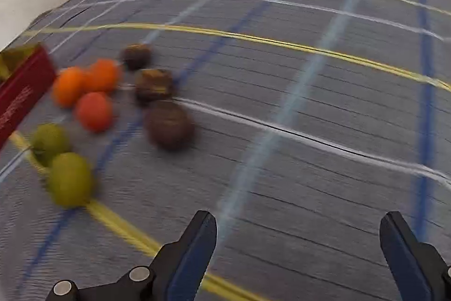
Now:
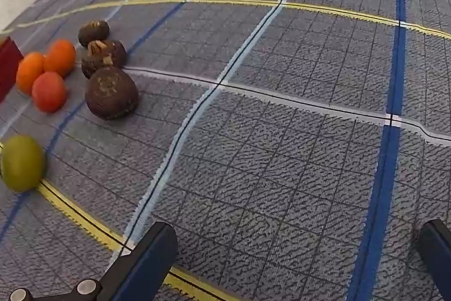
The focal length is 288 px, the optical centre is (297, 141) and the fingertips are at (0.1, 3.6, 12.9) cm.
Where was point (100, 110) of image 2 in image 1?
[161, 141]
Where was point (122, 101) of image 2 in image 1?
[182, 134]
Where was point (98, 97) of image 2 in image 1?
[161, 128]
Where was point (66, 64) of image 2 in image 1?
[110, 85]
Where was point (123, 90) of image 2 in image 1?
[183, 124]
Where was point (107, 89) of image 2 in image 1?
[170, 121]
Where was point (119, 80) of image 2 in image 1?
[180, 115]
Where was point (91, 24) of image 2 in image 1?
[134, 46]
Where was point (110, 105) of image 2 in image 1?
[172, 137]
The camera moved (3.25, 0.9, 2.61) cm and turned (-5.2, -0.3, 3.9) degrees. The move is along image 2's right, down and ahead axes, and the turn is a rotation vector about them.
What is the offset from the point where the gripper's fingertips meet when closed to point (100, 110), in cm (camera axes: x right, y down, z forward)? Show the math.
Match in image 1: (161, 141)
Lens distortion: too large to triangulate
Estimated depth ≈ 14.5 cm
Right of the camera ≈ -12.0 cm
Down from the camera ≈ -1.9 cm
From the fingertips = (right, down, depth) - fingertips = (-12.0, -1.9, 14.5) - (0.1, 3.6, 12.9) = (-12.1, -5.5, 1.6) cm
Between the fingers? no
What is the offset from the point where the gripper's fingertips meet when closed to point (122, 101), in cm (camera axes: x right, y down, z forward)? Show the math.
Match in image 1: (182, 134)
Lens distortion: too large to triangulate
Estimated depth ≈ 15.1 cm
Right of the camera ≈ -10.7 cm
Down from the camera ≈ -2.4 cm
From the fingertips = (right, down, depth) - fingertips = (-10.7, -2.4, 15.1) - (0.1, 3.6, 12.9) = (-10.8, -6.0, 2.2) cm
Between the fingers? no
